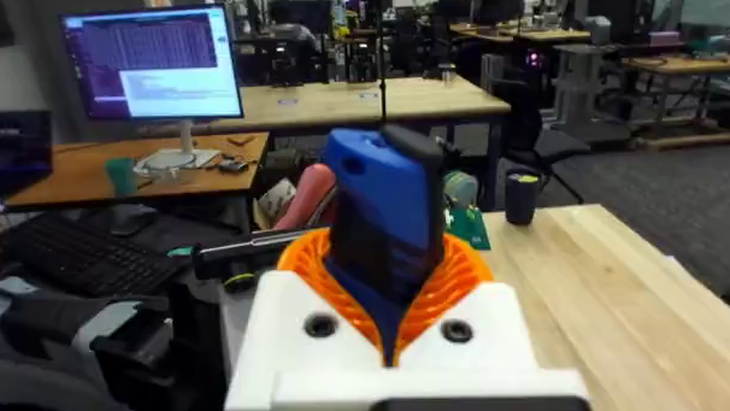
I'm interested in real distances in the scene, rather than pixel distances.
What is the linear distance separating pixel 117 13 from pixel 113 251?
3.187 ft

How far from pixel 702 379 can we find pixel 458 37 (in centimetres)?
478.7

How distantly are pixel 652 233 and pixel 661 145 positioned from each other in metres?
1.503

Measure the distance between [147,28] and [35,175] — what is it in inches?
25.33

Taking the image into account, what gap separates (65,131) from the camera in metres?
3.063

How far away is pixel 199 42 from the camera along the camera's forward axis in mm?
1427

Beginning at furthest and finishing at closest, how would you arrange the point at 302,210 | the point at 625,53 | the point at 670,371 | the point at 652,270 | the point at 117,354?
the point at 625,53
the point at 302,210
the point at 652,270
the point at 670,371
the point at 117,354

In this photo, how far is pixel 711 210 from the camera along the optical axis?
259.9 cm

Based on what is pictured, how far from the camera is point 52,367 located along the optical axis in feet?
1.320

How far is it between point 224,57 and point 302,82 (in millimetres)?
1576

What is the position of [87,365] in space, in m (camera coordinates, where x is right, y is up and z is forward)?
(-0.231, -0.133, 0.375)

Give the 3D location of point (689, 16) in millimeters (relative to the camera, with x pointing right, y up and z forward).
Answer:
(3129, 1826, 4124)

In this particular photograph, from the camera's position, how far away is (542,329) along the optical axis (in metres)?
0.623

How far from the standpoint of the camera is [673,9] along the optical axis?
4.211 metres

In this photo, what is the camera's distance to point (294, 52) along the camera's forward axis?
296.1 cm

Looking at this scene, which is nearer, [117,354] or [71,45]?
[117,354]

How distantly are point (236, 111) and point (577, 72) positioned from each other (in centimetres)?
332.5

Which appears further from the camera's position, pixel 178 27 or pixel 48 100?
pixel 48 100

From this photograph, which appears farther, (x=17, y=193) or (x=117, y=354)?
(x=17, y=193)

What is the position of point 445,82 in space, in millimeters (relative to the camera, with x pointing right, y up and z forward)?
(500, 767, 2724)

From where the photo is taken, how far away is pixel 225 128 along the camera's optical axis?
208.4 cm

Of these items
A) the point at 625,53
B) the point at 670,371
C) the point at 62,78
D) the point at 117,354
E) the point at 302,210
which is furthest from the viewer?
the point at 625,53

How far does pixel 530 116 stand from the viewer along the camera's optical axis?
7.859 ft
